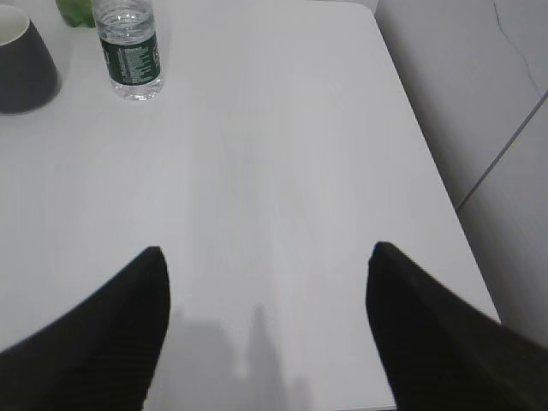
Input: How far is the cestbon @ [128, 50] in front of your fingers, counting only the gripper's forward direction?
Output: 340 mm.
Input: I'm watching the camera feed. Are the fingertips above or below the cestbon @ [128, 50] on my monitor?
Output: Below.
